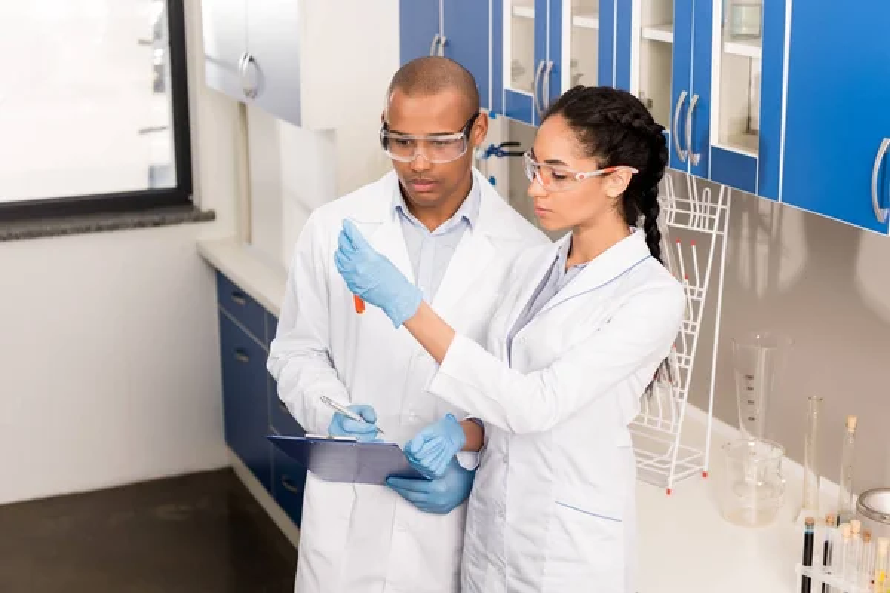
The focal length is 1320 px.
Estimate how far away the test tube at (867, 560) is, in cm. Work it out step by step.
Endpoints: (868, 531), (864, 589)
True size ≈ 9.0 cm
Size in pixels = √((868 − 864)² + (589 − 531)²) = 58 px
Distance = focal length × true size ÷ size in pixels = 1320 × 9.0 ÷ 58 = 204.8 cm
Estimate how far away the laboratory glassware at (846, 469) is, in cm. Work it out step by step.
Endpoints: (848, 415), (845, 522)
True size ≈ 19.3 cm
Size in pixels = √((848 − 845)² + (522 − 415)²) = 107 px
Distance = focal length × true size ÷ size in pixels = 1320 × 19.3 ÷ 107 = 238.1 cm
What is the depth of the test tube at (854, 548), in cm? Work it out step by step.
Endpoints: (856, 519), (852, 582)
True size ≈ 9.7 cm
Size in pixels = √((856 − 852)² + (582 − 519)²) = 63 px
Distance = focal length × true size ÷ size in pixels = 1320 × 9.7 ÷ 63 = 203.2 cm
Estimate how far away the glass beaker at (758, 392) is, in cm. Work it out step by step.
Endpoints: (763, 331), (746, 437)
True size ≈ 20.8 cm
Size in pixels = √((763 − 746)² + (437 − 331)²) = 107 px
Distance = focal length × true size ÷ size in pixels = 1320 × 20.8 ÷ 107 = 256.6 cm
